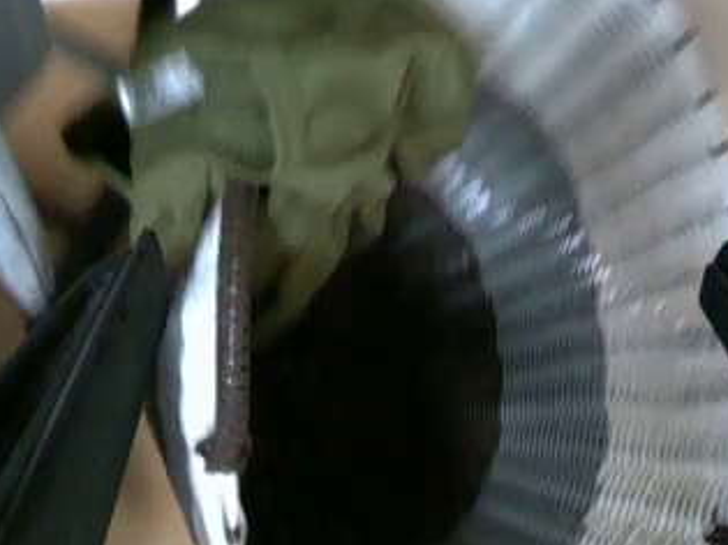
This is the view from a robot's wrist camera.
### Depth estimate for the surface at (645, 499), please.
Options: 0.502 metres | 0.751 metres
0.502 metres

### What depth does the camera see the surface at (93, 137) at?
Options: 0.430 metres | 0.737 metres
0.430 metres

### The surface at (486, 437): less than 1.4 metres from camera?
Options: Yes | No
Yes

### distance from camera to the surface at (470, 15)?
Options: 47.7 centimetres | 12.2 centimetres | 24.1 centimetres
47.7 centimetres

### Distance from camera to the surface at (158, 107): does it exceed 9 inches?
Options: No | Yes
Yes

